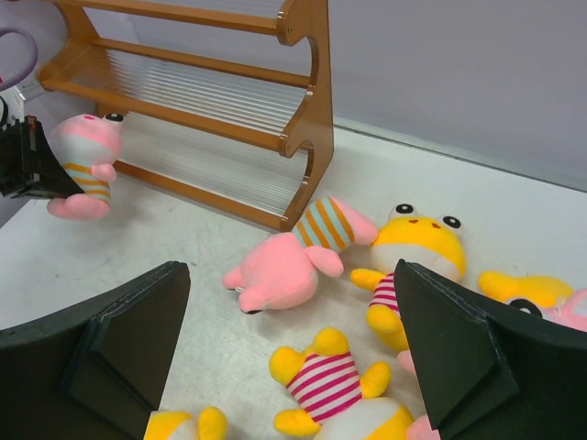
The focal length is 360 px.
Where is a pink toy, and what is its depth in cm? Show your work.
Pixel: (86, 144)
Edge pixels: (85, 115), (85, 219)
Span in pixels = 219 - 115 = 104 px
Actual span: about 16.2 cm
Distance from the camera = focal length * actual span / span in pixels = 360 * 16.2 / 104 = 56.1 cm
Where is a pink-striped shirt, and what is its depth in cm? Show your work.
Pixel: (325, 387)
Edge pixels: (298, 401), (354, 364)
Span in pixels = sqrt((354 - 298)^2 + (401 - 364)^2) = 67 px
Actual span: about 7.4 cm
Distance from the camera = focal length * actual span / span in pixels = 360 * 7.4 / 67 = 39.8 cm
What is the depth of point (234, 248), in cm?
57.0
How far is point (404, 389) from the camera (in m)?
0.430
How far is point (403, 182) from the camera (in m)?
0.597
